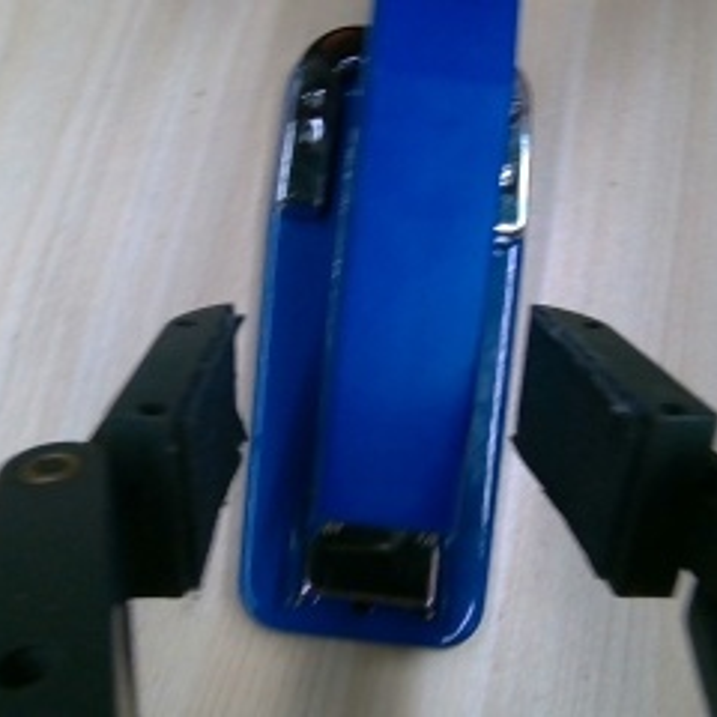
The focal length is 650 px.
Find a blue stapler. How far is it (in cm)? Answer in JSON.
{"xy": [392, 264], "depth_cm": 10.3}
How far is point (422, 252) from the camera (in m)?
0.103
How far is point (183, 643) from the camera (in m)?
0.130
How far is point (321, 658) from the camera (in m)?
0.130
